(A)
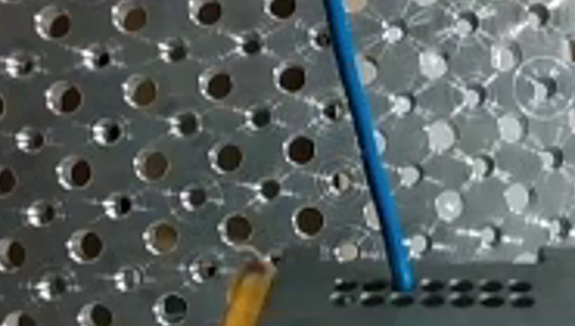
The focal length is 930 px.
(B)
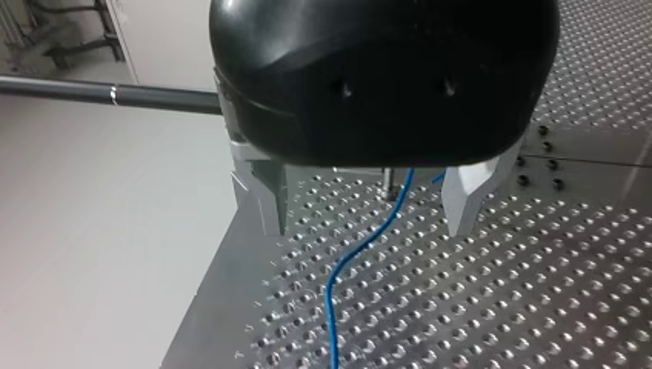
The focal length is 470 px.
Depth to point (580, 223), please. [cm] 39.7
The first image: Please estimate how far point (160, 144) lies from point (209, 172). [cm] 1.5
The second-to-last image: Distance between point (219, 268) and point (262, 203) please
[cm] 2.2
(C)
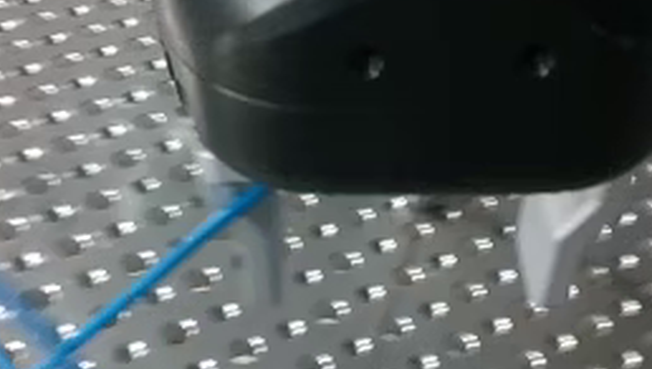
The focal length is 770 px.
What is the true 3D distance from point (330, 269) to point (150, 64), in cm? 11.4
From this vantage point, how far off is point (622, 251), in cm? 25.7
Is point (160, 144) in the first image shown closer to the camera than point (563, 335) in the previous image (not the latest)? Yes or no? Yes.
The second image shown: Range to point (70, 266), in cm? 128.6
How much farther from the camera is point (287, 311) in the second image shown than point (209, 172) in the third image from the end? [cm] 8.1
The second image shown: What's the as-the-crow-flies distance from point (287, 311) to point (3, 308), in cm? 118.4
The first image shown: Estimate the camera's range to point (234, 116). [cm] 26.0
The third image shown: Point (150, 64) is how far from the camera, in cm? 29.6
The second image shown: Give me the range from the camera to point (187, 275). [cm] 126.2
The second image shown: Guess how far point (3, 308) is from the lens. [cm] 119.1
